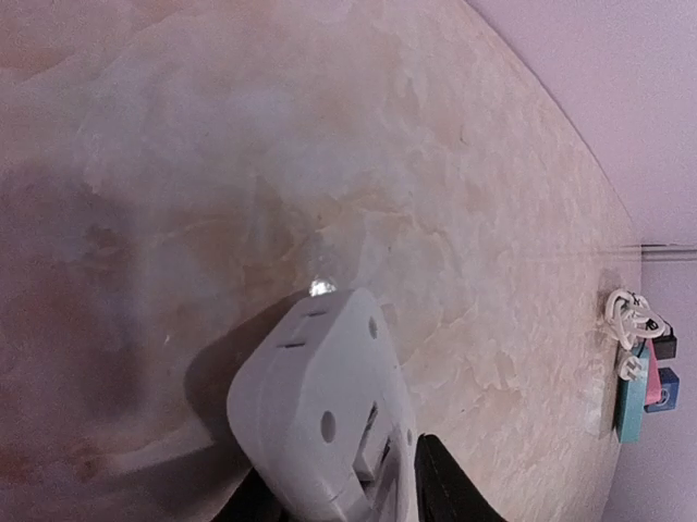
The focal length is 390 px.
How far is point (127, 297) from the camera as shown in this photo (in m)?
0.08

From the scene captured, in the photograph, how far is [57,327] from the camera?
0.07 meters

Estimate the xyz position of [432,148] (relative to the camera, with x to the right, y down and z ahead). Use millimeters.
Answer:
(33, -45, 148)

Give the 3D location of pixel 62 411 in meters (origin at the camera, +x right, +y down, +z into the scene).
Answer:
(-0.063, 0.033, 0.064)

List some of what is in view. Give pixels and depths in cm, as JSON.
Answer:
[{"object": "white adapter", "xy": [322, 424], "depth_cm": 6.5}]

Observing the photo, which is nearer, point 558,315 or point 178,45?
point 178,45

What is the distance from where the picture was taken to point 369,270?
0.12m

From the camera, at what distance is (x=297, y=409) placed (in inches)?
2.37

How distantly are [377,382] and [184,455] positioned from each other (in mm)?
53

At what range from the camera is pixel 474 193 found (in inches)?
6.57

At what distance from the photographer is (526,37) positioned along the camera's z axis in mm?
201

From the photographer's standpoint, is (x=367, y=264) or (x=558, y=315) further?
(x=558, y=315)

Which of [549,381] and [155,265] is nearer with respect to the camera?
[155,265]

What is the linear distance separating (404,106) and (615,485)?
36.36 inches

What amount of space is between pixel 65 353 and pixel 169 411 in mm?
28

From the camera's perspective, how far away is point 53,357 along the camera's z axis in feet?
0.21

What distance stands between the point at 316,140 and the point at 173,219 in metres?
0.05

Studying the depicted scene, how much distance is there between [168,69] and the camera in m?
0.08
